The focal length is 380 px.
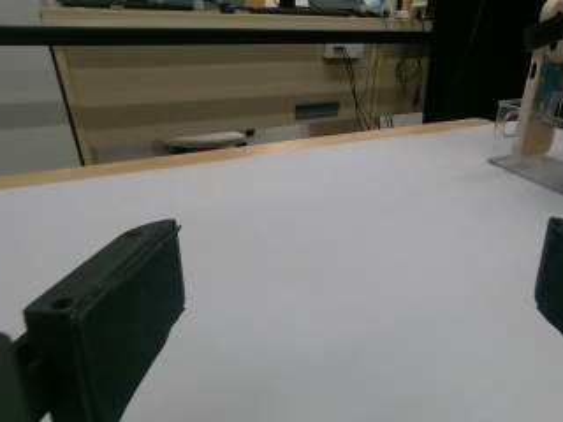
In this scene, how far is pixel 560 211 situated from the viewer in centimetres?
33.7

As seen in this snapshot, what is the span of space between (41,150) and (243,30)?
77.0 cm

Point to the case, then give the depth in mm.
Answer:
[546, 97], 405 mm

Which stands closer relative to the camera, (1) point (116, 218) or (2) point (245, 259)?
(2) point (245, 259)

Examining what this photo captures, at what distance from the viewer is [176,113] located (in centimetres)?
143.9

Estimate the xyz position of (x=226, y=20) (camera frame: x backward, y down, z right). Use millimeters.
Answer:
(-1333, -658, -187)

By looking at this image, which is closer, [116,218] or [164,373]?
[164,373]

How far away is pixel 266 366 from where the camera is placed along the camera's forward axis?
19.6cm

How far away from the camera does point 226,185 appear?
39.3 cm

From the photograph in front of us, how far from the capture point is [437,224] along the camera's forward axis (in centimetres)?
32.0

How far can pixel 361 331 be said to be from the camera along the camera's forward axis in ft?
0.70

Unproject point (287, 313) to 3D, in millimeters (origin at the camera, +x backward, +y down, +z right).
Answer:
(-230, 62, 4)

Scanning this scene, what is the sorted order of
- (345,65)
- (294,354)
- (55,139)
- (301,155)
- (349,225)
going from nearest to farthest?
(294,354), (349,225), (301,155), (55,139), (345,65)

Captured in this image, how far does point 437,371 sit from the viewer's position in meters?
0.19

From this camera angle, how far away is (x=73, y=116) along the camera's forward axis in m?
1.32

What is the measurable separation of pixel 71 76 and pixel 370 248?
1303 millimetres

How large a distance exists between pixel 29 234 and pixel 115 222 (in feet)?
0.20

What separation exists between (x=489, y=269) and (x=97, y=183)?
0.36 meters
